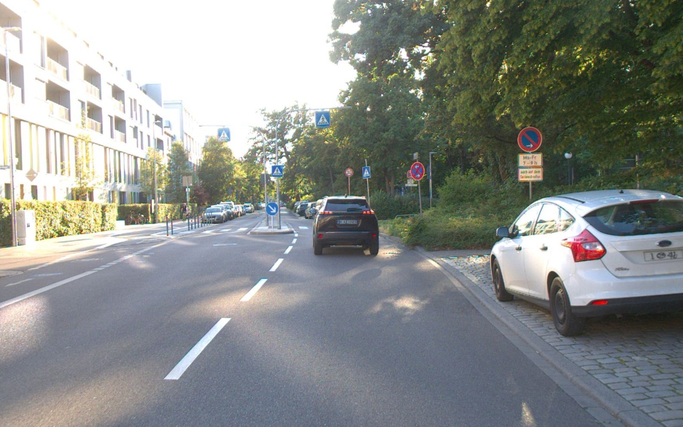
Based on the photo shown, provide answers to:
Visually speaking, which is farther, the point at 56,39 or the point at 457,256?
the point at 56,39

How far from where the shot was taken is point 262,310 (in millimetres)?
9511

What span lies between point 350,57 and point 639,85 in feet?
46.1

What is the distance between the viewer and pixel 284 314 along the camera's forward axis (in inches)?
359

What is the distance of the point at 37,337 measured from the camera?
8067 mm

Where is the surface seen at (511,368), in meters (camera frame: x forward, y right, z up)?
(6.63, 1.60, -1.39)

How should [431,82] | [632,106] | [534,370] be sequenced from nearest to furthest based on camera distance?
[534,370] → [632,106] → [431,82]

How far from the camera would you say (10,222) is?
94.4 feet

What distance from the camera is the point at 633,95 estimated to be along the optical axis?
14.6m

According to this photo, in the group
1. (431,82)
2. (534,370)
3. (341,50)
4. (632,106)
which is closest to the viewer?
(534,370)

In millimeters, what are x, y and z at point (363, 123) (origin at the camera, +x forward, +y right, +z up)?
(51933, 1636, 6429)

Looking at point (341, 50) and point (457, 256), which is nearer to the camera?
point (457, 256)

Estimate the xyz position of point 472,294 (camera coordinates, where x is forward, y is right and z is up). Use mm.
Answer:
(11113, 2074, -1228)

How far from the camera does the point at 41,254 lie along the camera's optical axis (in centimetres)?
2418

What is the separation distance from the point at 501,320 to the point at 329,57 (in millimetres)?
18412

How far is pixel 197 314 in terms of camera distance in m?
9.04

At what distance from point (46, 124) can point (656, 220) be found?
146 ft

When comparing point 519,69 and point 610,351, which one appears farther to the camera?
point 519,69

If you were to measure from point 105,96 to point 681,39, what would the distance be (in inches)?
2295

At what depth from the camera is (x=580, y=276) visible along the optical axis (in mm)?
7232

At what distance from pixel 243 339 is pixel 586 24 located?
27.8 feet

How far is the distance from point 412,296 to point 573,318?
355 centimetres

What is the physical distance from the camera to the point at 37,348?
7393 millimetres
